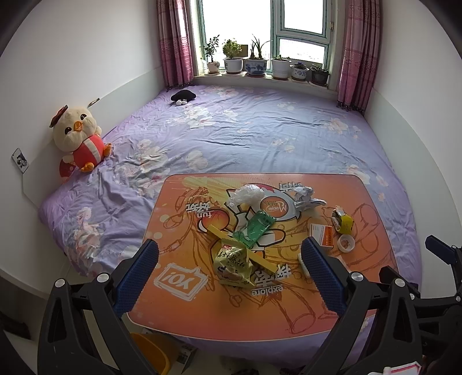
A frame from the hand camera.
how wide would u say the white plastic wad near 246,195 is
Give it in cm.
4.0
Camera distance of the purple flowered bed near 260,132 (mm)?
1065
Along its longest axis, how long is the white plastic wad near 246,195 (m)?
0.074
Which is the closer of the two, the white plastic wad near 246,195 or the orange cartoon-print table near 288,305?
orange cartoon-print table
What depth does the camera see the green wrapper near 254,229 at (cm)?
34.0
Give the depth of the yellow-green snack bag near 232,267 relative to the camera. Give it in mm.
267
